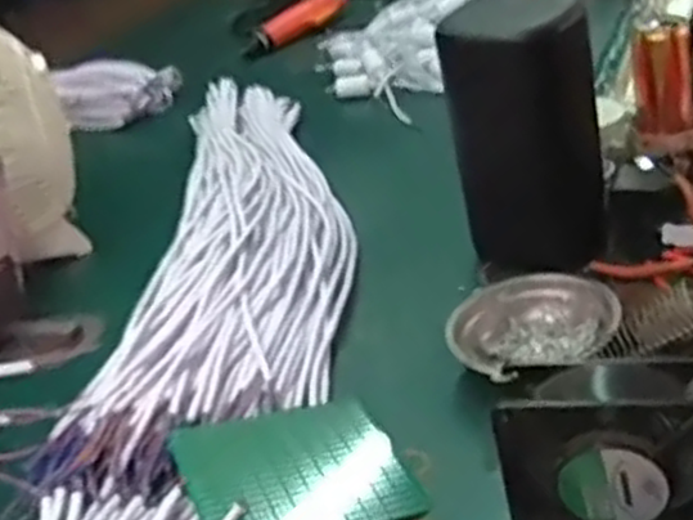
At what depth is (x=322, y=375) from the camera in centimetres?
70.5

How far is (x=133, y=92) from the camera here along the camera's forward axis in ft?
4.42

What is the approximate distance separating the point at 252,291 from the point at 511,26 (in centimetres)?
30.2

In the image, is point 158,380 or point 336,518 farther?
point 158,380

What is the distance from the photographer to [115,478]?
0.63m

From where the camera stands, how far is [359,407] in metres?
0.66

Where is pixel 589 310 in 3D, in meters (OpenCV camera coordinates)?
(0.186, 0.038, 0.668)

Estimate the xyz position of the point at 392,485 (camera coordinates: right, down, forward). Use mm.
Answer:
(30, 145, 574)

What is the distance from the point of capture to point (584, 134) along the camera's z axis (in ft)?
2.51

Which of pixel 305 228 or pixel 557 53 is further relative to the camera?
pixel 305 228

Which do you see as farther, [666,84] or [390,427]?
[666,84]

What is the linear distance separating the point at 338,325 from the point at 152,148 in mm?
651

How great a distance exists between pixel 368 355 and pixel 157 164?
68.4 cm

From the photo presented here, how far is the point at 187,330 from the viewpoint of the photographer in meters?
0.74

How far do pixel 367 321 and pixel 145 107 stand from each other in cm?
69.3

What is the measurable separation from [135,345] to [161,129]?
2.232 ft

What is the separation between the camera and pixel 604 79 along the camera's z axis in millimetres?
1191

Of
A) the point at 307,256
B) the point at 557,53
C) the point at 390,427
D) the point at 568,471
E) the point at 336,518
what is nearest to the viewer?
the point at 568,471

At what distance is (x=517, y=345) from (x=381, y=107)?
63.3 cm

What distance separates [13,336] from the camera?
2.833 ft

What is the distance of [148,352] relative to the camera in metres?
0.73

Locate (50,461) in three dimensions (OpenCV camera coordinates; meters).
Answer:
(-0.201, 0.143, 0.674)

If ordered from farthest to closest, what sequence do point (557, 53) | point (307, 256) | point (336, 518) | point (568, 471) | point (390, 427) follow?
point (307, 256), point (557, 53), point (390, 427), point (336, 518), point (568, 471)
